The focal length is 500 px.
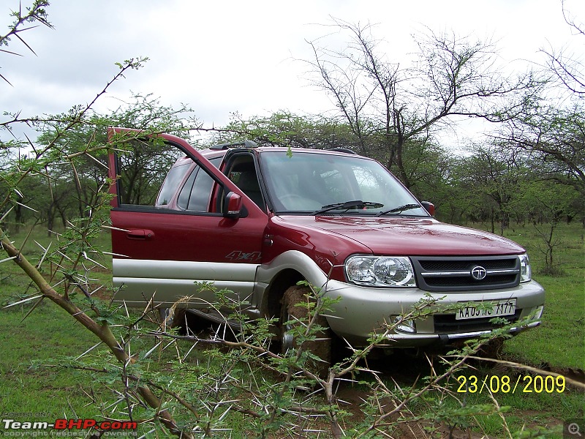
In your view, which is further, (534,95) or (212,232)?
(534,95)

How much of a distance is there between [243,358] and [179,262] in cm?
240

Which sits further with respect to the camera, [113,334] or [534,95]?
[534,95]

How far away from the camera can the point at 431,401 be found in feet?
4.91

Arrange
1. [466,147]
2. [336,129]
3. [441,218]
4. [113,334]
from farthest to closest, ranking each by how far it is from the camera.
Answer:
[441,218] → [466,147] → [336,129] → [113,334]

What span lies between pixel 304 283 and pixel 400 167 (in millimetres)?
6115

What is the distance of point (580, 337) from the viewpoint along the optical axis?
16.8ft

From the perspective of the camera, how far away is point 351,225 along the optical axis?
3.53 m

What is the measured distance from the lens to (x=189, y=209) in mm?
5125

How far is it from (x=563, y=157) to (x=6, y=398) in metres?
4.52

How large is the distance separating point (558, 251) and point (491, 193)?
279cm

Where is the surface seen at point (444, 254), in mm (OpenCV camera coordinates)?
(974, 226, 3191)

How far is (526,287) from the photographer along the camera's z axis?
3.56 m

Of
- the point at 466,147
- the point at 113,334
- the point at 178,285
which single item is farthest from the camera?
the point at 466,147

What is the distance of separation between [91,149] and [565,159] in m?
3.75

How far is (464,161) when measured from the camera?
797 inches

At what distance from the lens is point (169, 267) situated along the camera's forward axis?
12.5ft

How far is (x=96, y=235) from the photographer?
58.9 inches

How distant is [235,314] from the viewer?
1.78 m

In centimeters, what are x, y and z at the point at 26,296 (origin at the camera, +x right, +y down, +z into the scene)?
(-76, 22, 142)

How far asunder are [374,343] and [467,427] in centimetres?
40

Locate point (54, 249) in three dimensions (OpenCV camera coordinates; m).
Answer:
(-0.68, 0.09, 1.43)

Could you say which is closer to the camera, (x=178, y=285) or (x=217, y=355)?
(x=217, y=355)
